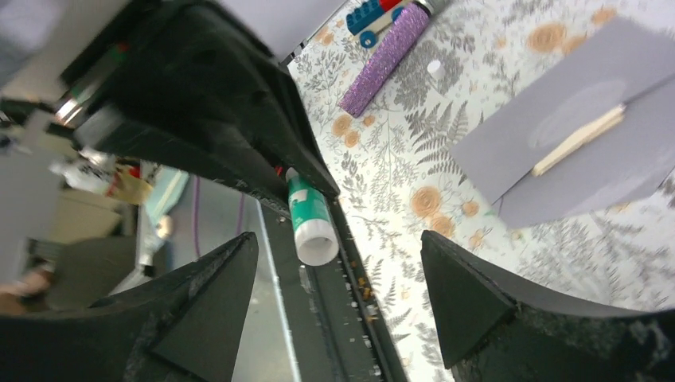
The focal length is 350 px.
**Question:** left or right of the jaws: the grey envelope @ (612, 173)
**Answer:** right

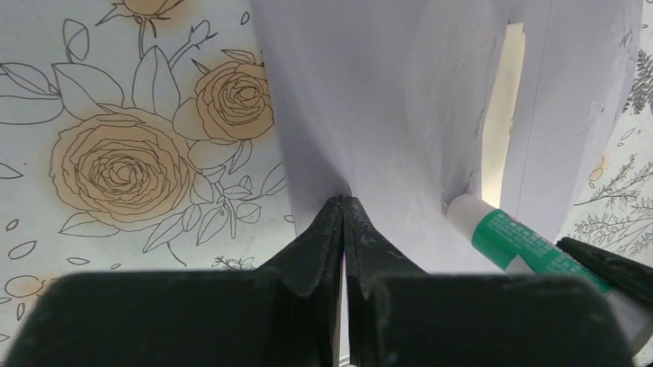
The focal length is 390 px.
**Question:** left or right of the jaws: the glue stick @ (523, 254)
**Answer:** right

